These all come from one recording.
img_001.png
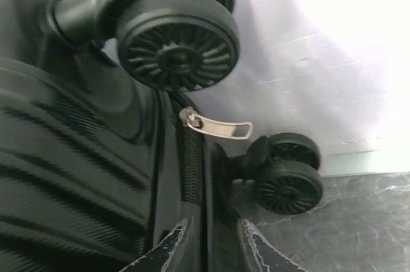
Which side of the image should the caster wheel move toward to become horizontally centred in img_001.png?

Left

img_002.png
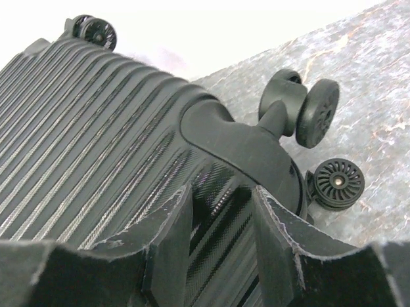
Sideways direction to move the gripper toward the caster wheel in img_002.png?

Left

